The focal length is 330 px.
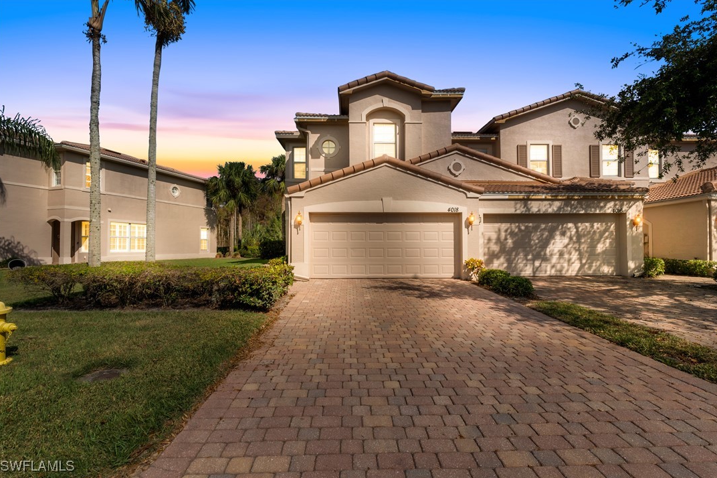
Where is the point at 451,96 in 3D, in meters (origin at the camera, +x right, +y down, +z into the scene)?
(4.49, -6.88, 16.13)

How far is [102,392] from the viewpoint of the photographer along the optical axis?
3.48 meters

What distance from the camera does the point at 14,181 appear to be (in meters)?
17.8

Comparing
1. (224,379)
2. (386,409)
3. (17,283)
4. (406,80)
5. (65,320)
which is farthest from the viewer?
(406,80)

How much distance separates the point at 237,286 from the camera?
7.25 meters

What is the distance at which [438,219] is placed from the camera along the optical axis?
12.4 metres

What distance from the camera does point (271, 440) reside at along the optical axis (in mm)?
2781

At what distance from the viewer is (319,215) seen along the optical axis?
12354 mm

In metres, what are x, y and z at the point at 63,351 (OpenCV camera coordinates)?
(-4.19, 1.60, 4.76)

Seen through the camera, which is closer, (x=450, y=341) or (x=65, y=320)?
(x=450, y=341)

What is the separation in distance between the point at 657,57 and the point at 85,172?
26.4m

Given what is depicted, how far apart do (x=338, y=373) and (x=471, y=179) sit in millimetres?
13680

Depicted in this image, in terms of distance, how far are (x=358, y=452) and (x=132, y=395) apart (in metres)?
2.43

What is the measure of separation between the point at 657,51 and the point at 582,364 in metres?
9.84

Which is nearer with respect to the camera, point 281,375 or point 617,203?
point 281,375

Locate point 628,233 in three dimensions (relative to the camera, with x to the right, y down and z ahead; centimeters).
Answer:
(1010, -22, 1247)

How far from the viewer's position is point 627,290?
9.85 m

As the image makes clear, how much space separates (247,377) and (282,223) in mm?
19513

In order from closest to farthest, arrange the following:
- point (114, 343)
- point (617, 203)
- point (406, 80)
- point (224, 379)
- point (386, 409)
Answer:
point (386, 409), point (224, 379), point (114, 343), point (617, 203), point (406, 80)

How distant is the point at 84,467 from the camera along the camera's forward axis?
2.42m

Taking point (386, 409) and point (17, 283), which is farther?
point (17, 283)

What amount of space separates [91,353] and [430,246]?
33.0ft

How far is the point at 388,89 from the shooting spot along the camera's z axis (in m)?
16.3
